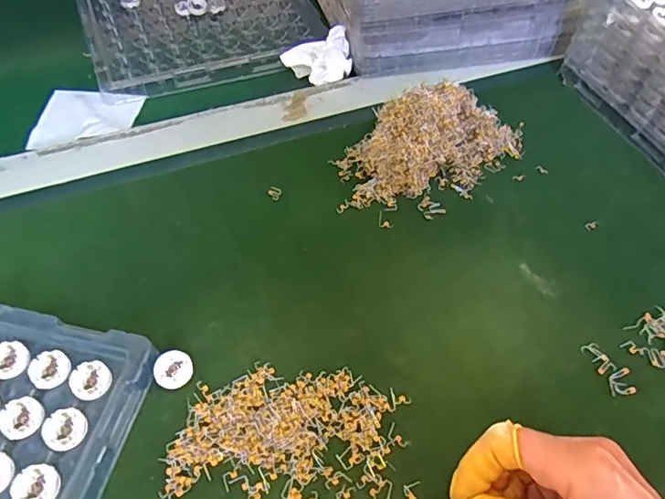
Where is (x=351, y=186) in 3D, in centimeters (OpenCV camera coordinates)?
(1.6, -5.3, 43.6)

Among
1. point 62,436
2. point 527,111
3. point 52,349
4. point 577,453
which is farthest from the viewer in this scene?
point 527,111

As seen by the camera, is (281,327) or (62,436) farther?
(281,327)

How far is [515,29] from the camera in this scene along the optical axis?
539 millimetres

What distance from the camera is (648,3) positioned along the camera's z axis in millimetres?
469

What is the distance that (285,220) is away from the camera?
41.1 cm

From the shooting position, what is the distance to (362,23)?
1.628ft

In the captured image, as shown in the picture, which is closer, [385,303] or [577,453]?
[577,453]

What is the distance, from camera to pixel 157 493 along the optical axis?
288 millimetres

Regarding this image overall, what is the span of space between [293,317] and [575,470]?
19.6 centimetres

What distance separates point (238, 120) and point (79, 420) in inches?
11.54

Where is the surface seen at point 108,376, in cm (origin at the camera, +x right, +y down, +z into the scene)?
(-13.9, 7.9, 31.8)

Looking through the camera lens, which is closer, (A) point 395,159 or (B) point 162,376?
(B) point 162,376

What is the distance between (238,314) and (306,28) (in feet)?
1.271

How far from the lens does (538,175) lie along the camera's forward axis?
1.491 ft

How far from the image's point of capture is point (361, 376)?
335 mm

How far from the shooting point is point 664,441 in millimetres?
322

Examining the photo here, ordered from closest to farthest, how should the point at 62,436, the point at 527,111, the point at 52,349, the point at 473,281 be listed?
the point at 62,436, the point at 52,349, the point at 473,281, the point at 527,111

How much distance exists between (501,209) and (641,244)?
0.372 ft

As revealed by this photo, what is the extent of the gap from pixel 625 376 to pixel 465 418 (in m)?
0.117

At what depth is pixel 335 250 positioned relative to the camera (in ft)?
1.304

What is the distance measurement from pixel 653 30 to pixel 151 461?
0.521 meters

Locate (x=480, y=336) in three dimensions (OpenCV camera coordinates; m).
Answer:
(0.104, 0.061, 0.359)
